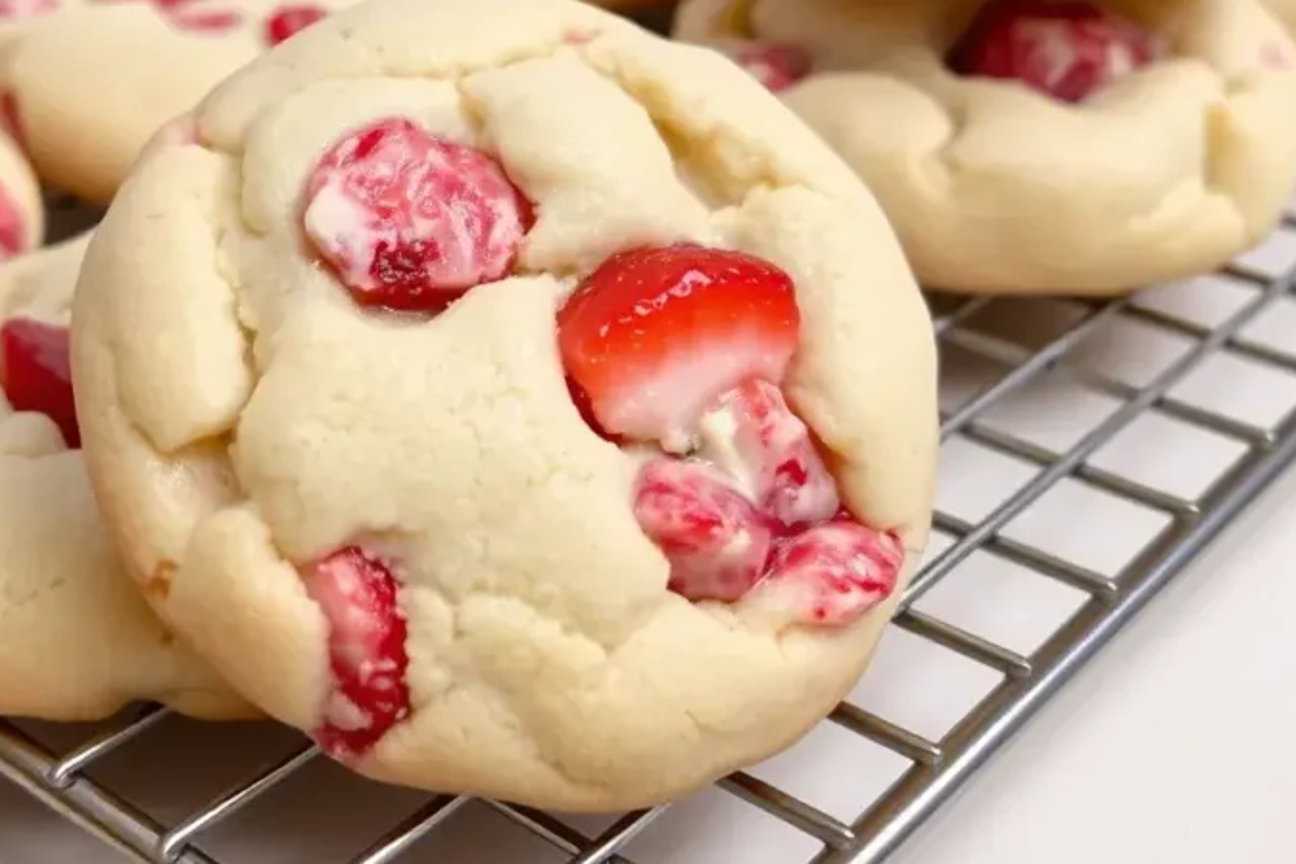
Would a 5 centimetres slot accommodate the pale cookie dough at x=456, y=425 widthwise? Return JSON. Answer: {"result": false}
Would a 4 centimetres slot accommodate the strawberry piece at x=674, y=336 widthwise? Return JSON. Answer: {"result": true}
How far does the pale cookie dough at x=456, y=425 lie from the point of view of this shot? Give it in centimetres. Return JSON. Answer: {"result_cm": 25.5}
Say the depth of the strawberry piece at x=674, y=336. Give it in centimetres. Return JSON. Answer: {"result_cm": 25.9}
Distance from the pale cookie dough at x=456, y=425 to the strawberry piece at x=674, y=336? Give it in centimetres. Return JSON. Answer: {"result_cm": 2.1}
